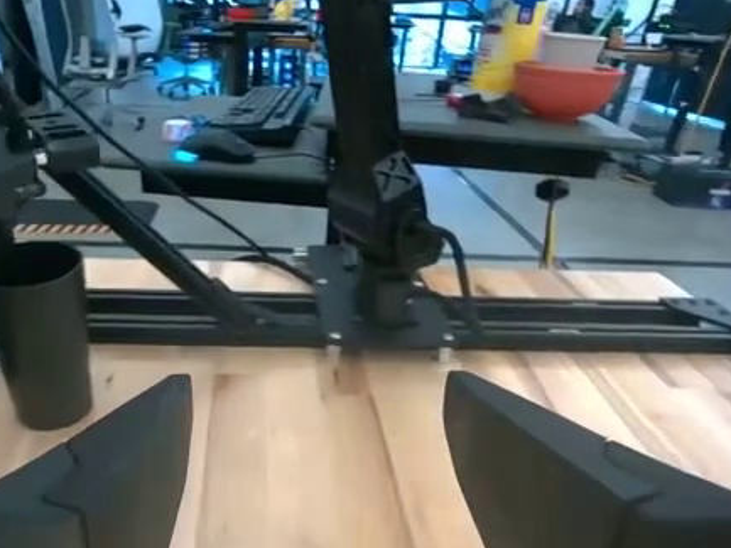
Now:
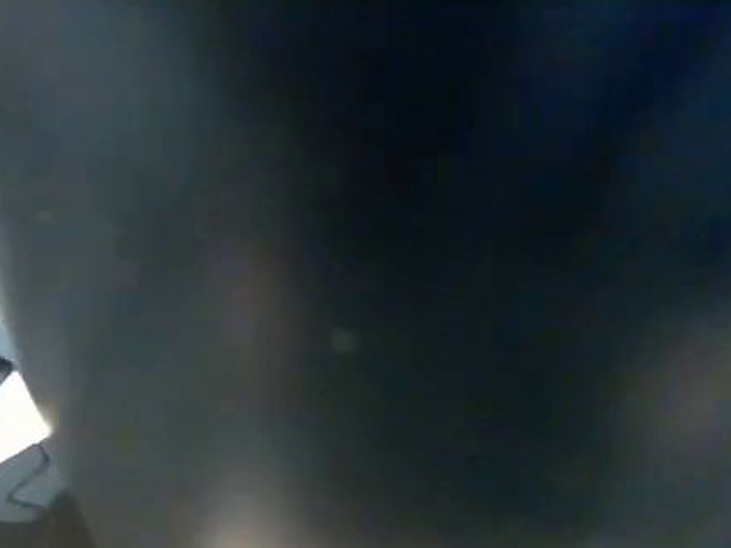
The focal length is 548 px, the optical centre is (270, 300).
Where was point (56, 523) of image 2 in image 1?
on the gripper
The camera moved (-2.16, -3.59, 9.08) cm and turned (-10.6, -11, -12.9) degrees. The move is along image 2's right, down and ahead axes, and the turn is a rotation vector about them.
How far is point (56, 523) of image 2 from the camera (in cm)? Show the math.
Match in image 1: it moves with the camera, so can't triangulate
Depth ~ 6.0 cm
